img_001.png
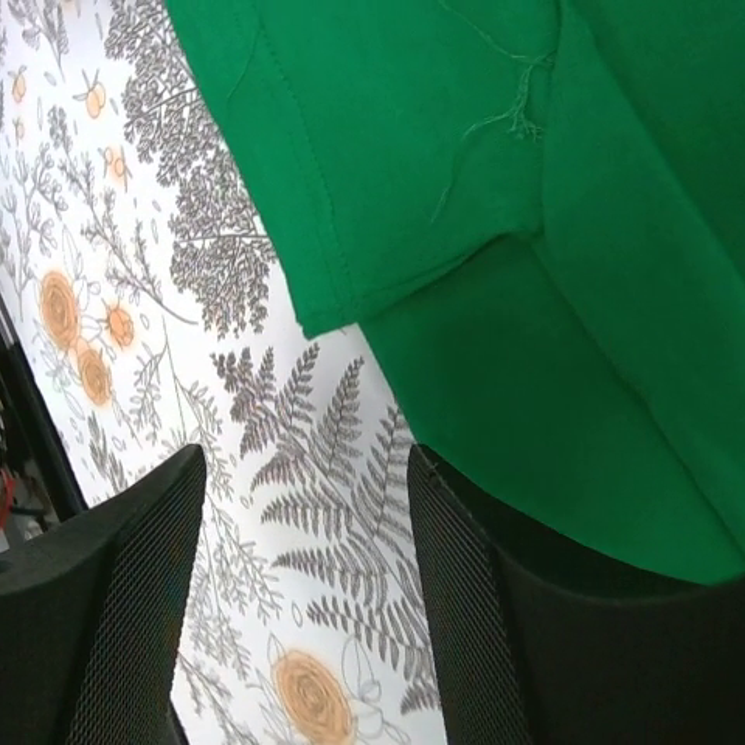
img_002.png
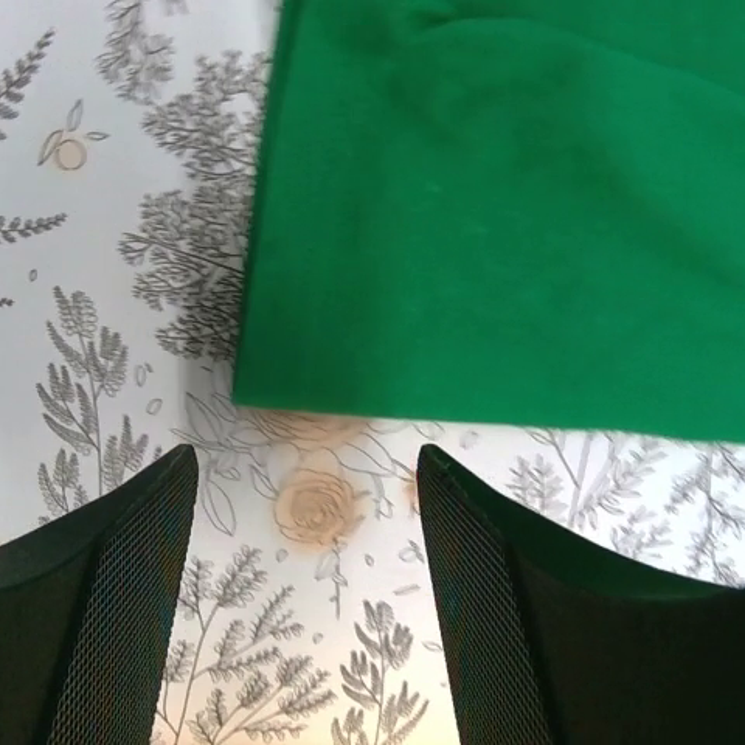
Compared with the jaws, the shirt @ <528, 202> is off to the right.
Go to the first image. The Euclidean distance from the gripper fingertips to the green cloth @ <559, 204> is 8.1 cm.
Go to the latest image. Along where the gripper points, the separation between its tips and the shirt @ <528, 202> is 6.2 cm.
